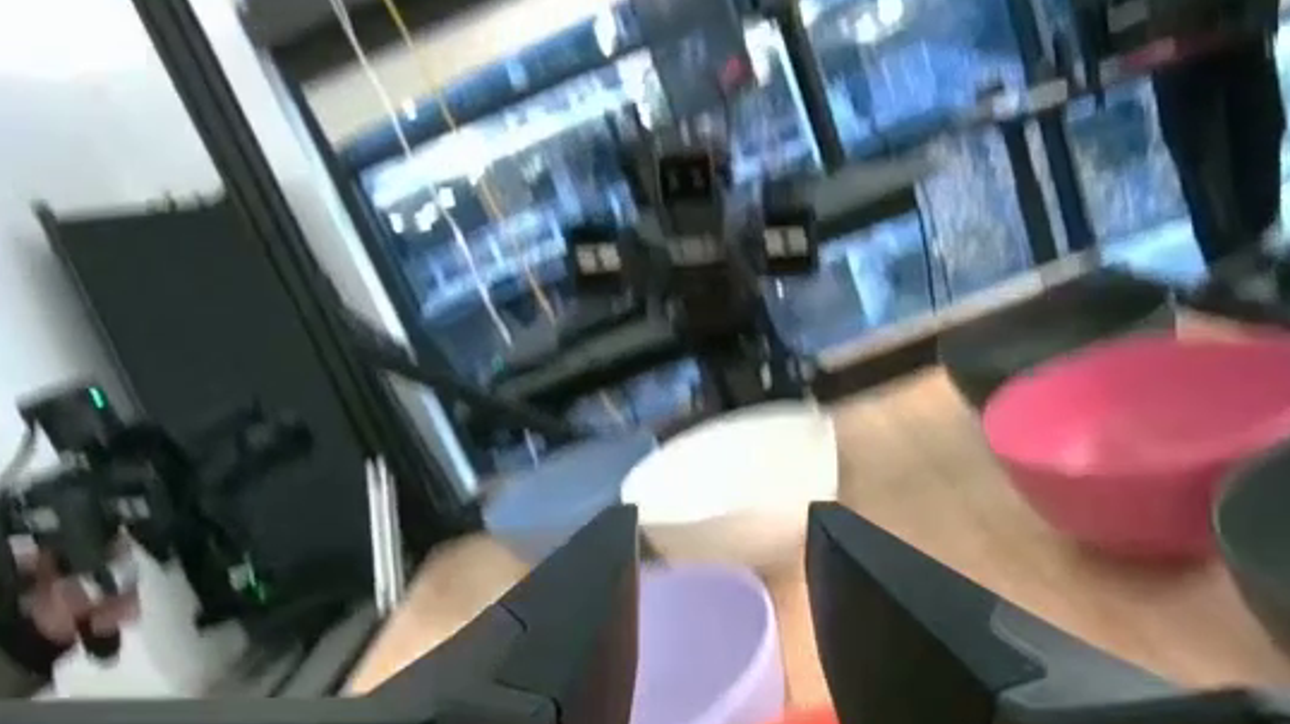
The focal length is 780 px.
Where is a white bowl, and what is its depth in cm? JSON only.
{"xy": [718, 528], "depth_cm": 46.5}
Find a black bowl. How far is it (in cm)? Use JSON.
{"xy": [1106, 305], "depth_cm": 56.1}
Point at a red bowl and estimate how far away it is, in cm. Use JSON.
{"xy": [1120, 427], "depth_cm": 46.1}
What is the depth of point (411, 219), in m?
3.473
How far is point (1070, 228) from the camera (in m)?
2.932
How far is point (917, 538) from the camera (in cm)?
48.2
